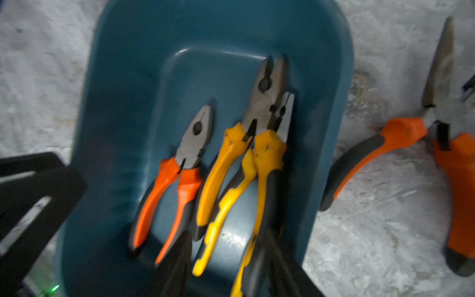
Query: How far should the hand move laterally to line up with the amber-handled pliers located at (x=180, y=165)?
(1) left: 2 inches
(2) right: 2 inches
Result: (1) left: 2 inches
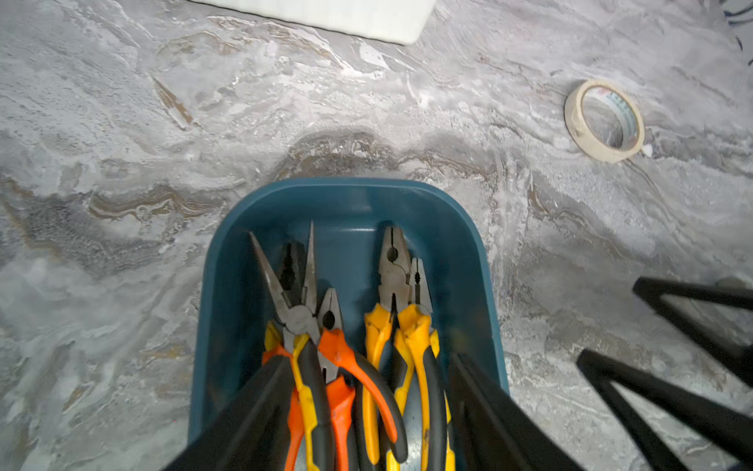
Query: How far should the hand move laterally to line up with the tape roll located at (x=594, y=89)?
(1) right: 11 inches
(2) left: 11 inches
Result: (1) right: 11 inches
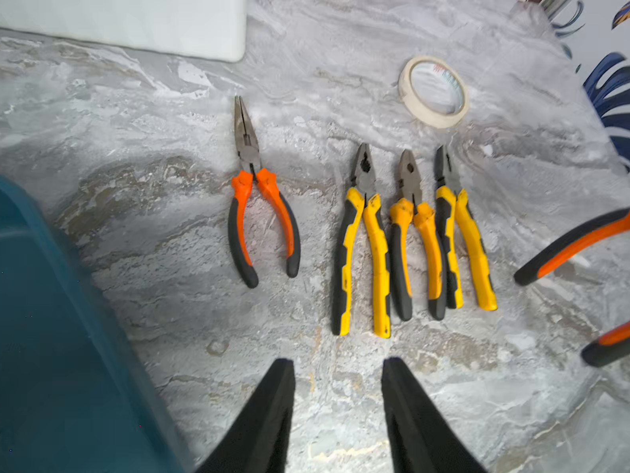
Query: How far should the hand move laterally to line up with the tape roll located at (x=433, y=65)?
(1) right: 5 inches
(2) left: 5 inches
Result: (1) right: 5 inches
